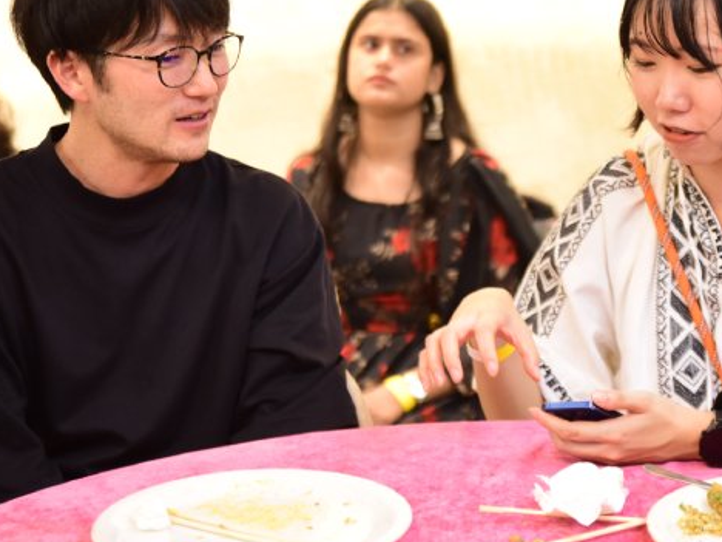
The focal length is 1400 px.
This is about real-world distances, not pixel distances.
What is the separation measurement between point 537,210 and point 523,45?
1.76ft

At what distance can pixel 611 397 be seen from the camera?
5.18 ft

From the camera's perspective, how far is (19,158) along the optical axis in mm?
2117

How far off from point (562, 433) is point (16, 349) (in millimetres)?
820

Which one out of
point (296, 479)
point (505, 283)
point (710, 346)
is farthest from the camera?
point (505, 283)

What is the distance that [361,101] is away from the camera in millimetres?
3711

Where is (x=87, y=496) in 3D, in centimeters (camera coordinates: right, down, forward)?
(-30, 25, 158)

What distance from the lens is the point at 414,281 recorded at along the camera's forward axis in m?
3.60

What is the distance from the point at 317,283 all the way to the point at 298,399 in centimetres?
19

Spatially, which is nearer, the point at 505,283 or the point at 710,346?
the point at 710,346

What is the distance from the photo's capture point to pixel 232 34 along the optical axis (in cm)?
214

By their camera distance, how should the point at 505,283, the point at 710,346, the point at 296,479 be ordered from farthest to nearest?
the point at 505,283 > the point at 710,346 > the point at 296,479

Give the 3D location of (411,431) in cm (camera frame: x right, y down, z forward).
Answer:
(6, 20, 178)

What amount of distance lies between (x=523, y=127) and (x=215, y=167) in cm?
197

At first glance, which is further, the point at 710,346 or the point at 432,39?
the point at 432,39

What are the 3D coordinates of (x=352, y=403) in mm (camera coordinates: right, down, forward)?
(-12, 203, 2175)

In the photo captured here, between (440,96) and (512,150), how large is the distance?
311mm

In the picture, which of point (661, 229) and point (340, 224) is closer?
point (661, 229)

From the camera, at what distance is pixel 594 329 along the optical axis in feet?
6.78

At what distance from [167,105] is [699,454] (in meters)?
0.90

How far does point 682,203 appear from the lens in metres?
2.01

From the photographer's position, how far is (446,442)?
172 cm

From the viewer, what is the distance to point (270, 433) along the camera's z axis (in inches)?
81.6
